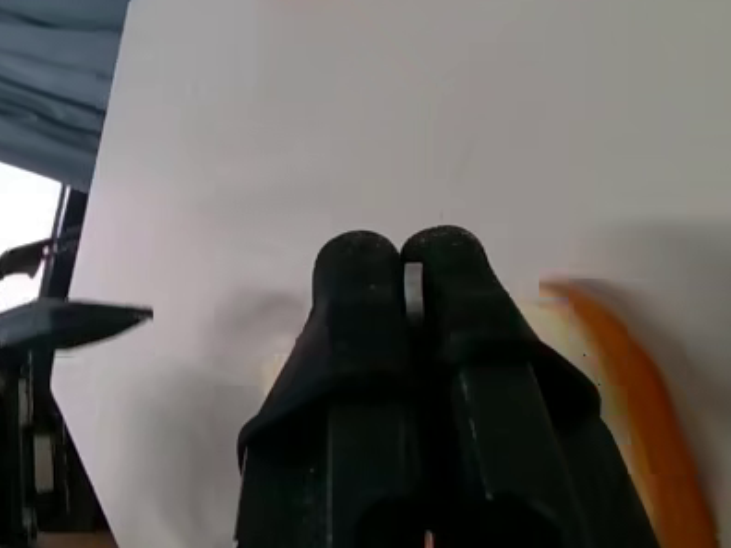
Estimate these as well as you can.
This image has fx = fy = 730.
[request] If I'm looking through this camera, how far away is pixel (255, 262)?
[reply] Roughly 275 millimeters.
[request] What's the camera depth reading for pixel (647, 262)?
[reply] Roughly 131 millimeters.
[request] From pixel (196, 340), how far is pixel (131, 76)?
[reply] Roughly 307 millimeters.
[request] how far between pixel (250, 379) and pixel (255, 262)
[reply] Roughly 44 millimeters.
